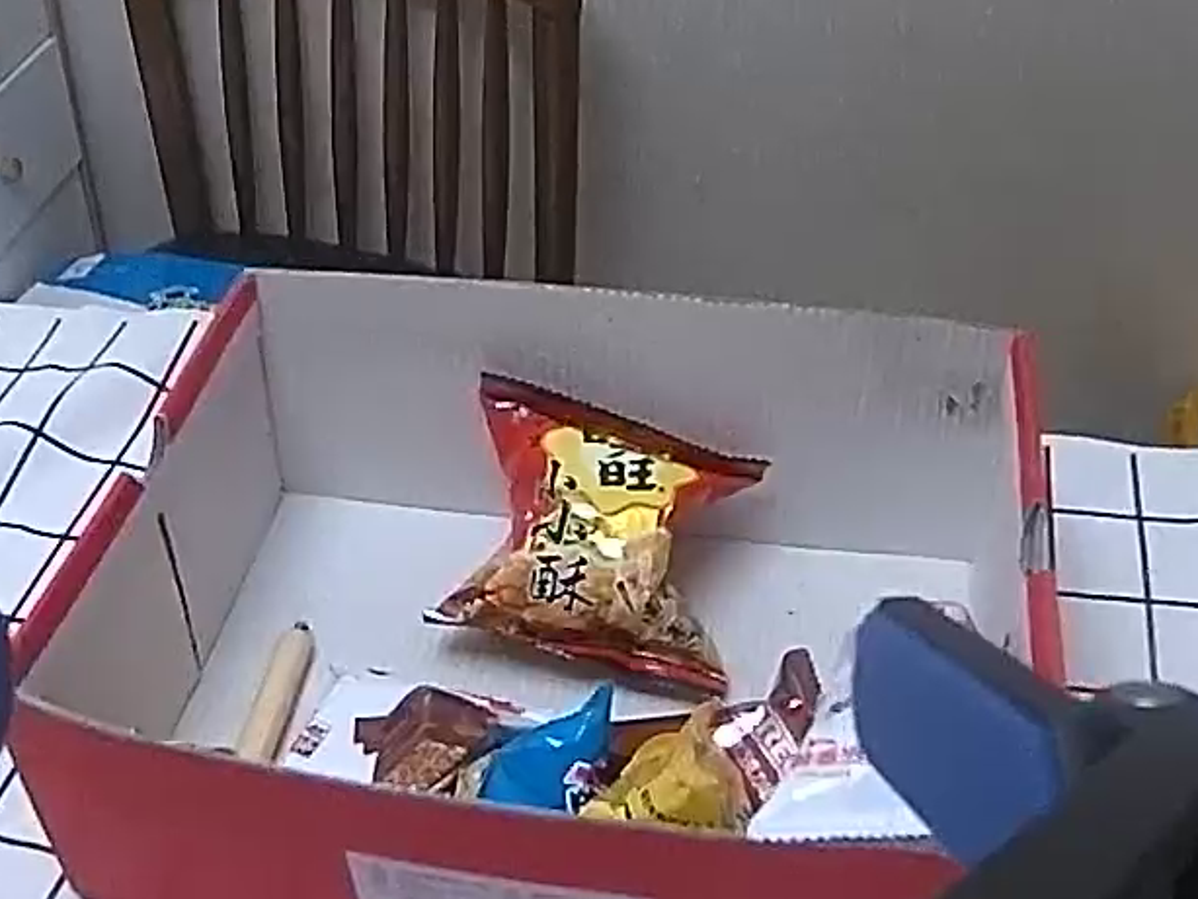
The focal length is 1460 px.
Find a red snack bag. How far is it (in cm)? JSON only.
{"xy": [584, 580], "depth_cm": 46.5}
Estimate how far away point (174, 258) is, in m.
1.322
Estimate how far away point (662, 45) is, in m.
1.223
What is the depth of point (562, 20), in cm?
108.1
